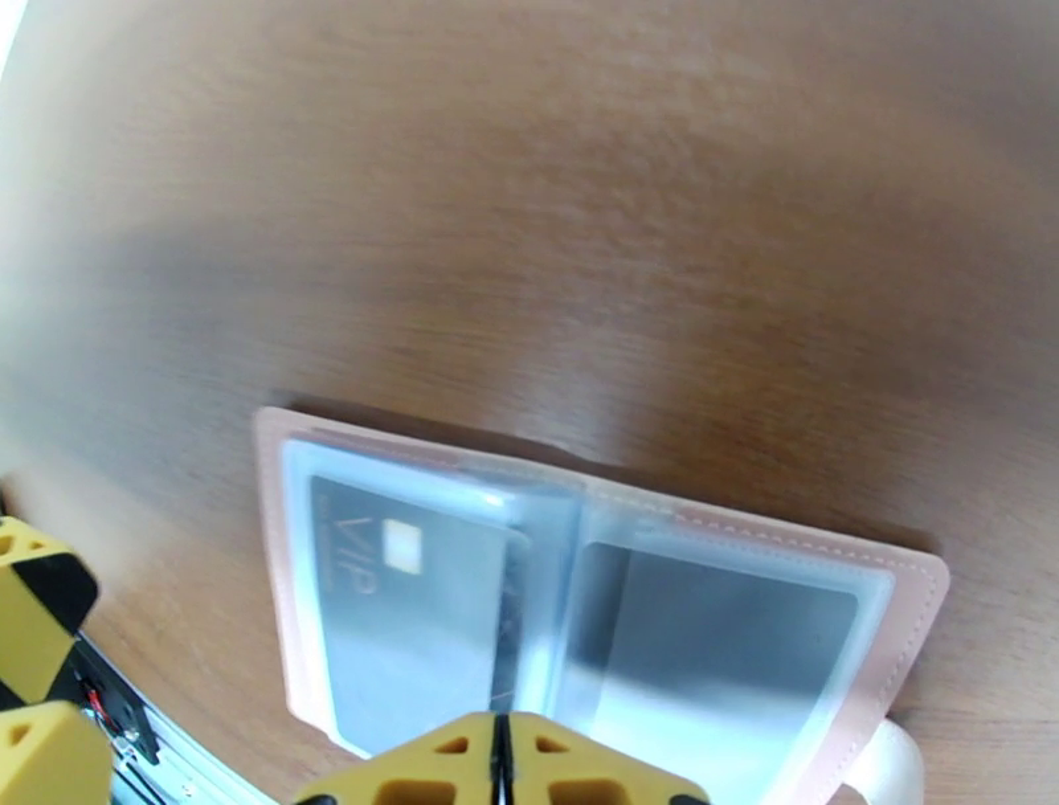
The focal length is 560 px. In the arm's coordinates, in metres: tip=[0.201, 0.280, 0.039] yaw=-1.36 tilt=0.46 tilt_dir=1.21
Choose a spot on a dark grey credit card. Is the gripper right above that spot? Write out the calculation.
Dark grey credit card: pixel (421, 585)
Going straight down, the gripper lands at: (570, 653)
Gap right in the picture ≈ -0.031 m
Gap up in the picture ≈ 0.012 m
Picture right, in the arm's axes = (cos(yaw), sin(yaw)) = (cos(-1.36), sin(-1.36)) = (0.209, -0.978)
Picture up, in the arm's axes = (-sin(yaw), cos(yaw)) = (0.978, 0.209)
Move = gap right × picture right + gap up × picture up = -0.031 × (0.209, -0.978) + 0.012 × (0.978, 0.209) = (0.005, 0.033) m
Target = tip + move = (0.201, 0.280) + (0.005, 0.033) = (0.206, 0.313) m
Distance to move = √(0.005² + 0.033²) = 0.033 m
Lined up (within 0.02 m)? 0.033 ≥ 0.02, so no
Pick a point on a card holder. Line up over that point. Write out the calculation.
Card holder: pixel (736, 649)
Going straight down, the gripper lands at: (570, 653)
Gap right in the picture ≈ 0.034 m
Gap up in the picture ≈ 0.007 m
Picture right, in the arm's axes = (cos(yaw), sin(yaw)) = (cos(-1.36), sin(-1.36)) = (0.209, -0.978)
Picture up, in the arm's axes = (-sin(yaw), cos(yaw)) = (0.978, 0.209)
Move = gap right × picture right + gap up × picture up = 0.034 × (0.209, -0.978) + 0.007 × (0.978, 0.209) = (0.014, -0.032) m
Target = tip + move = (0.201, 0.280) + (0.014, -0.032) = (0.215, 0.248) m
Distance to move = √(0.014² + (-0.032)²) = 0.035 m
Lined up to begin with (within 0.02 m)? 0.035 ≥ 0.02, so no
